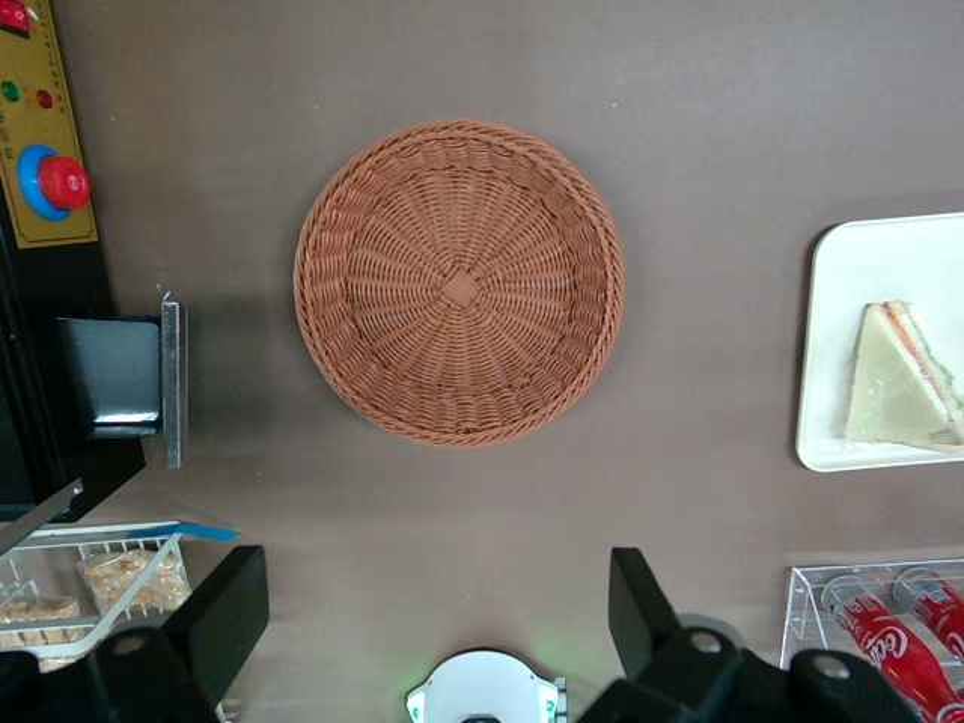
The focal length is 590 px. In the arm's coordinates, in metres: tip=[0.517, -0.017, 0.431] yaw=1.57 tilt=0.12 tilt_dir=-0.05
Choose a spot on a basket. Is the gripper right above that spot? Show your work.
Basket: pixel (460, 283)
Where the gripper would land: (472, 300)
Error right in the image: about -0.012 m
Error up in the image: about 0.017 m
Image right, in the arm's axes = (cos(yaw), sin(yaw)) = (cos(1.57), sin(1.57)) = (0.001, 1.000)
Image up, in the arm's axes = (-sin(yaw), cos(yaw)) = (-1.000, 0.001)
Move = error right * image right + error up * image up = -0.012 * (0.001, 1.000) + 0.017 * (-1.000, 0.001) = (-0.017, -0.012) m
Target = tip + move = (0.517, -0.017) + (-0.017, -0.012) = (0.500, -0.029) m
Length of the move = sqrt((-0.017)^2 + (-0.012)^2) = 0.021 m
Lined up (within 0.02 m)? 0.021 >= 0.02, so no
